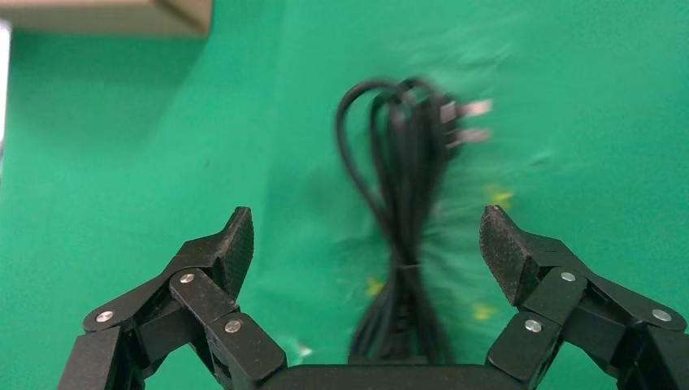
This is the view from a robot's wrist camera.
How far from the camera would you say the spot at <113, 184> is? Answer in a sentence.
The photo places the spot at <113, 184> at a depth of 29.3 centimetres.
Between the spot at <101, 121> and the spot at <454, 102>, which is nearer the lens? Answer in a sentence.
The spot at <454, 102> and the spot at <101, 121> differ in depth, and the closer of them is the spot at <454, 102>.
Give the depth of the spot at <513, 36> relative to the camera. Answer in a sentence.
The estimated depth of the spot at <513, 36> from the camera is 21.3 centimetres.
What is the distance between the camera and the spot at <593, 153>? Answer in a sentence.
The spot at <593, 153> has a depth from the camera of 20.6 centimetres.
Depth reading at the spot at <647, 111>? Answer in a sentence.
In this image, the depth of the spot at <647, 111> is roughly 19.8 centimetres.
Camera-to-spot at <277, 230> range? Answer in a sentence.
The estimated depth of the spot at <277, 230> from the camera is 25.8 centimetres.
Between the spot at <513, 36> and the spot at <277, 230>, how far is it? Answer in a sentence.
The actual distance between the spot at <277, 230> and the spot at <513, 36> is close to 19.9 centimetres.
